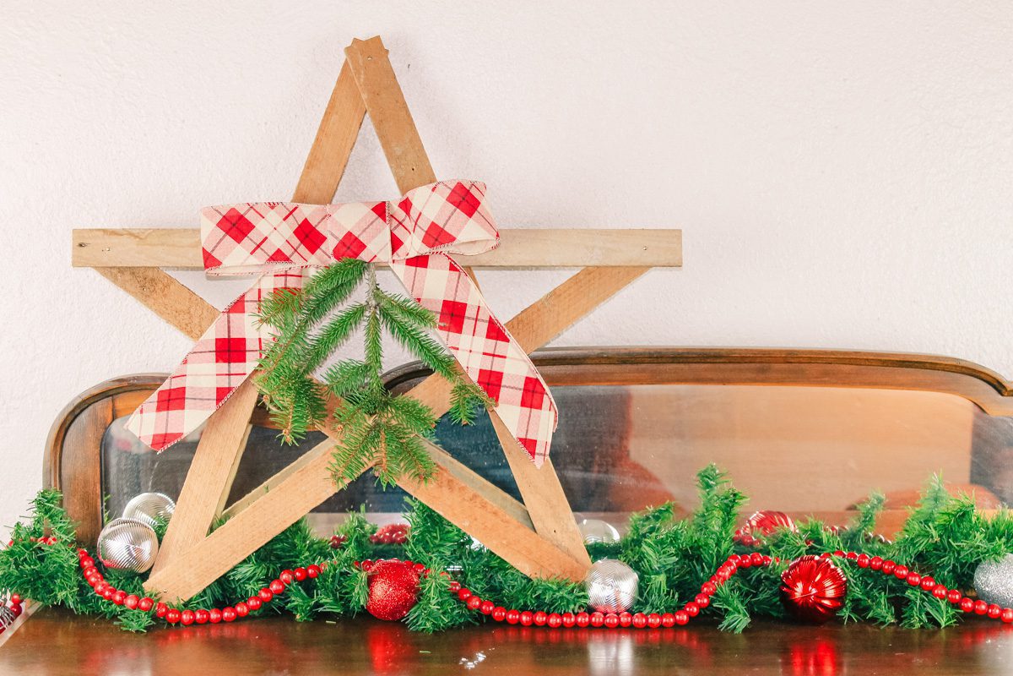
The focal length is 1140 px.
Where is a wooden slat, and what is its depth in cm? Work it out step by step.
Location: (501, 258)
Endpoints: (76, 248), (679, 248)
Size in the image = 679 - 76 = 603 px
Real size: about 60.8 cm
Distance from the camera = focal length * real size / size in the image = 1140 * 60.8 / 603 = 114.9 cm
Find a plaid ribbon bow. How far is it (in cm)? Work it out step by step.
Location: (370, 242)
Endpoints: (221, 314), (479, 293)
Size in the image = sqrt((479 - 221)^2 + (314 - 293)^2) = 259 px
Real size: about 25.7 cm
Distance from the camera = focal length * real size / size in the image = 1140 * 25.7 / 259 = 113.1 cm
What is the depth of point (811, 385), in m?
1.280
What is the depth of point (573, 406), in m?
1.260
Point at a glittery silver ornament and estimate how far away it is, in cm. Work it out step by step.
Location: (127, 545)
Endpoints: (98, 540), (157, 550)
Size in the image = sqrt((157 - 98)^2 + (550 - 540)^2) = 60 px
Real size: about 6.0 cm
Distance from the camera = focal length * real size / size in the image = 1140 * 6.0 / 60 = 114.0 cm
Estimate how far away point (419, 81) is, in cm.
126.3
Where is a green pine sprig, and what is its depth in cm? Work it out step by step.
Location: (356, 380)
Endpoints: (288, 289), (434, 471)
Size in the image = sqrt((434 - 288)^2 + (471 - 289)^2) = 233 px
Real size: about 22.5 cm
Distance from the camera = focal length * real size / size in the image = 1140 * 22.5 / 233 = 110.1 cm
